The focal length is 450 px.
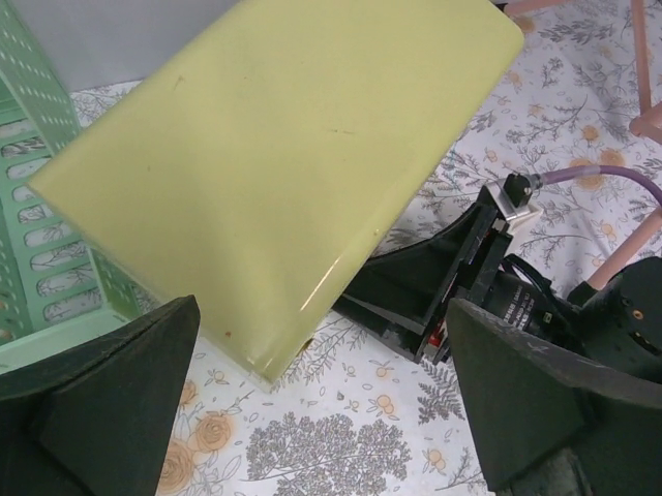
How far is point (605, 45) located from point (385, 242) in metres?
0.404

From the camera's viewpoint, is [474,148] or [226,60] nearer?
[226,60]

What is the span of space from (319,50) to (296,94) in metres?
0.035

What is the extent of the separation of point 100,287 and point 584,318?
0.991 feet

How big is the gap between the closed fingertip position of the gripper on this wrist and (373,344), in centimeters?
25.3

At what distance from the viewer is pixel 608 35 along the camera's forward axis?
1.846ft

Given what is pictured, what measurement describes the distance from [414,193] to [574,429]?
18.9cm

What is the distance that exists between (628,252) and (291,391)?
315 mm

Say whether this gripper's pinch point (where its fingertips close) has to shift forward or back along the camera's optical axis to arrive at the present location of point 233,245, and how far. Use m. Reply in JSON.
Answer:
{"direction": "forward", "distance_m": 0.066}

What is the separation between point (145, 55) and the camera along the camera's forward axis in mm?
436

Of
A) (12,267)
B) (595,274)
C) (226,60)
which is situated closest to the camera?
(226,60)

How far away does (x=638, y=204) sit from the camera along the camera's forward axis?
0.478 metres

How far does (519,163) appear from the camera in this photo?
1.567 ft

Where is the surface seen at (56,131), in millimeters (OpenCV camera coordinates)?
(-209, -88, 334)

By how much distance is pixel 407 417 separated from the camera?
1.220 feet

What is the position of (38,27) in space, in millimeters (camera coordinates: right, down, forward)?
(-248, -187, 373)

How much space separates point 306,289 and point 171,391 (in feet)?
0.340

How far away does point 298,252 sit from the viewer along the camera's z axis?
223 millimetres

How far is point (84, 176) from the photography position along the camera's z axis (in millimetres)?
208

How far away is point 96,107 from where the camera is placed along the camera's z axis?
1.445ft

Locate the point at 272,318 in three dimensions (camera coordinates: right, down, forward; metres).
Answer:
(-0.028, 0.034, 0.212)

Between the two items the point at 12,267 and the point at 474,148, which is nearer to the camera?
the point at 12,267

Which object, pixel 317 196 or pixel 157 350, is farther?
pixel 317 196

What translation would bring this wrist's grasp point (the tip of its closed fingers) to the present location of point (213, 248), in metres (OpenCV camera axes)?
(-0.053, -0.020, 0.063)

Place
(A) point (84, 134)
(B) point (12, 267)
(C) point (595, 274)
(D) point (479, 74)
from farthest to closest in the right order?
(C) point (595, 274) > (B) point (12, 267) > (D) point (479, 74) > (A) point (84, 134)

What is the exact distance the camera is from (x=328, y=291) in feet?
0.736

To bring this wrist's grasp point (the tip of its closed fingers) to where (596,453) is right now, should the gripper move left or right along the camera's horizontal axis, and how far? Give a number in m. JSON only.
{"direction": "right", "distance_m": 0.044}
